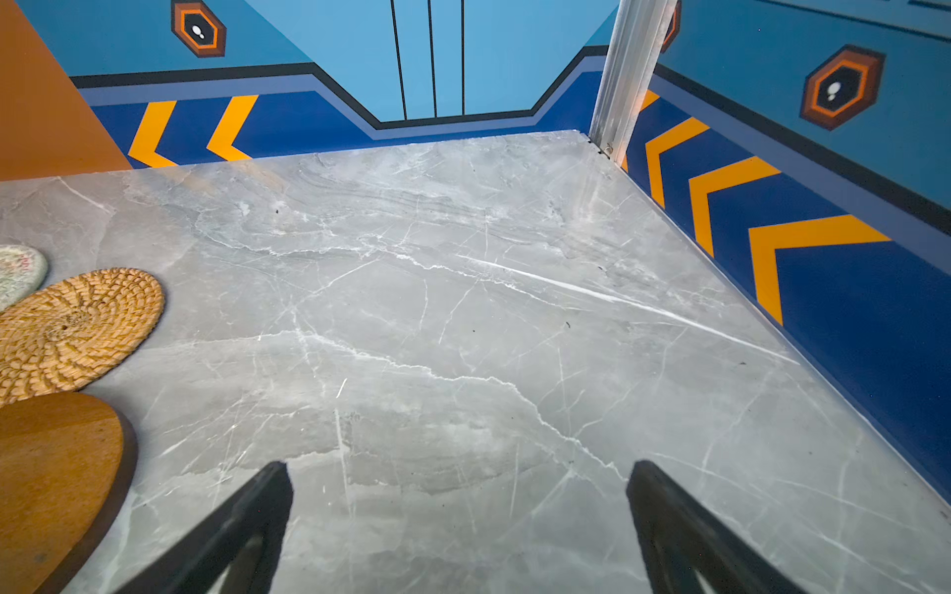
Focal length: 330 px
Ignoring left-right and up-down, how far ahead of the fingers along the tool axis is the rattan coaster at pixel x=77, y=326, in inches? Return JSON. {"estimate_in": 4.9}
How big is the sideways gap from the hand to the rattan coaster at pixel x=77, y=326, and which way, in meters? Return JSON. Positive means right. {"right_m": -0.251}
